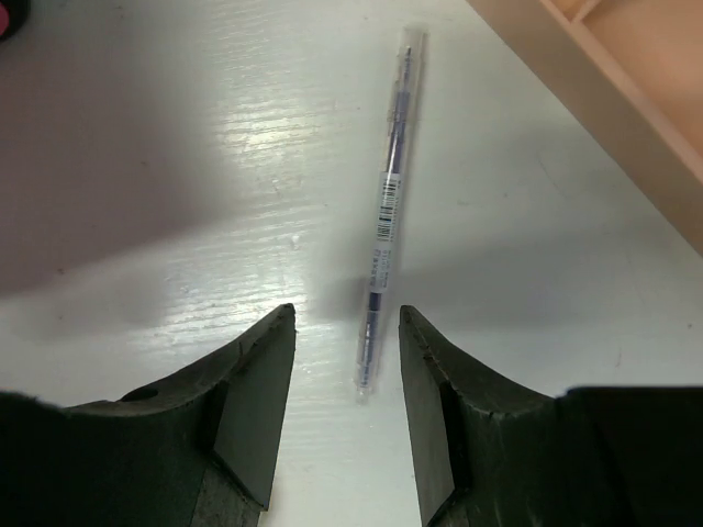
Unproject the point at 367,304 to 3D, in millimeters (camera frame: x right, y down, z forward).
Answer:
(3, 19, 186)

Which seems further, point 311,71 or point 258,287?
point 258,287

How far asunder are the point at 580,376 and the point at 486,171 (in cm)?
9.9

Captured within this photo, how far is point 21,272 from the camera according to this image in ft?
0.63

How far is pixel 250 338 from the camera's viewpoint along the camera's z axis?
0.362 ft

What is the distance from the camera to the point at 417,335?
11.1 cm

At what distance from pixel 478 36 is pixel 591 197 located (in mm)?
76

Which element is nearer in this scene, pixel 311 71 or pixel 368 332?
pixel 311 71

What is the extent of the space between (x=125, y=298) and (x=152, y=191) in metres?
0.05

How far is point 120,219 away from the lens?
0.604ft

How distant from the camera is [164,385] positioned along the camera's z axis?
81 mm

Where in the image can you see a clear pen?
(387, 209)

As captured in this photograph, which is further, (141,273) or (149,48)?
(141,273)

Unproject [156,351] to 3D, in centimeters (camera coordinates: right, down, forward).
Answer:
(-9.4, 4.2, 19.7)

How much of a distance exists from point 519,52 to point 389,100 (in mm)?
50

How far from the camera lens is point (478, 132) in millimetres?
168

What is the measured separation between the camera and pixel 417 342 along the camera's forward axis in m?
0.11

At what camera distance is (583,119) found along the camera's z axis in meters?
0.16
